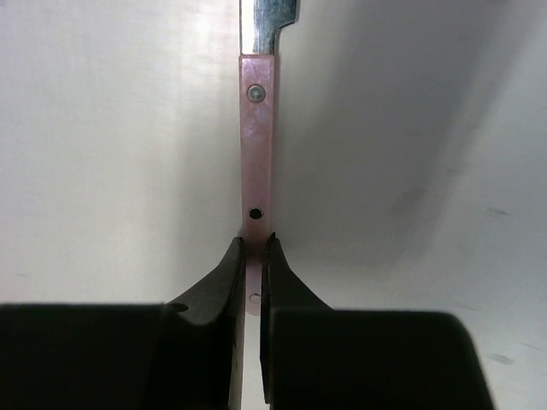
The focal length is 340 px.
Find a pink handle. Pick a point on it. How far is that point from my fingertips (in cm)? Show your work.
Where the fingertips would meet: at (259, 247), depth ≈ 14.9 cm
Pink handle: at (257, 68), depth ≈ 10.9 cm
Ahead = object depth − fingertip depth = 10.9 − 14.9 = -4.0 cm
Right of the fingertips ≈ 0.1 cm
Down from the fingertips ≈ -6.3 cm
Total distance = √(ahead² + right² + down²) = √((-4.0)² + 0.1² + (-6.3)²) = 7.5 cm
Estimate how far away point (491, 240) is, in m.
0.138
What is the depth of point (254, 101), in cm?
11.3
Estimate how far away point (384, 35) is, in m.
0.104
